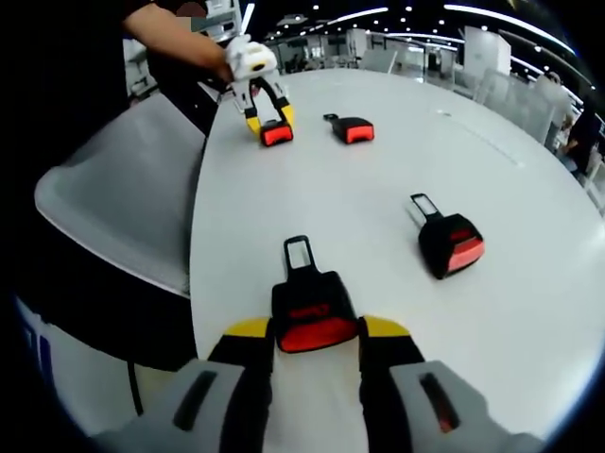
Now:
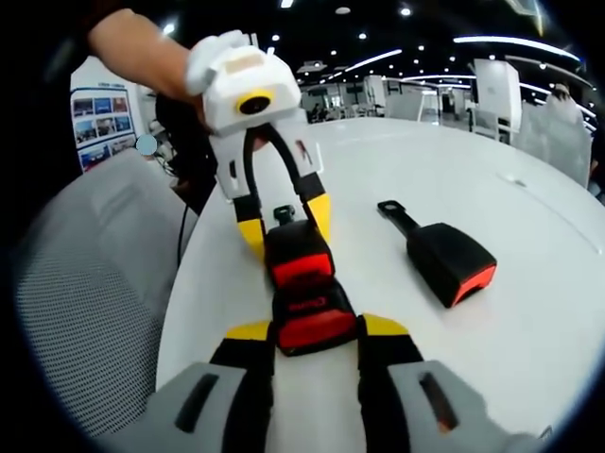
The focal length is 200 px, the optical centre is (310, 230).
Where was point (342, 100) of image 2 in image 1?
[323, 51]
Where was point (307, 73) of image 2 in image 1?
[287, 25]
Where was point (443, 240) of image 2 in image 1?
[348, 120]
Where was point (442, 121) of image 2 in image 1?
[427, 77]
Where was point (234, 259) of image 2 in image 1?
[242, 143]
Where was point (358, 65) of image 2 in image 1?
[341, 19]
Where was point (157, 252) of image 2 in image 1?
[188, 150]
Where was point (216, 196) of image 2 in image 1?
[218, 125]
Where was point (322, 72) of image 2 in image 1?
[303, 24]
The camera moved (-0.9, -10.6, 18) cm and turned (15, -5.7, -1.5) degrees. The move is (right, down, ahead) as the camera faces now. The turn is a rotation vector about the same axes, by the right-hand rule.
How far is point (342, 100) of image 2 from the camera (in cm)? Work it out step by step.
Same point in image 1: (323, 51)
Lens distortion: too large to triangulate
Depth ≈ 529.1 cm
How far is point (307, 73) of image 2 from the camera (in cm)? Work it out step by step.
Same point in image 1: (287, 25)
Lens distortion: too large to triangulate
Depth ≈ 488.0 cm
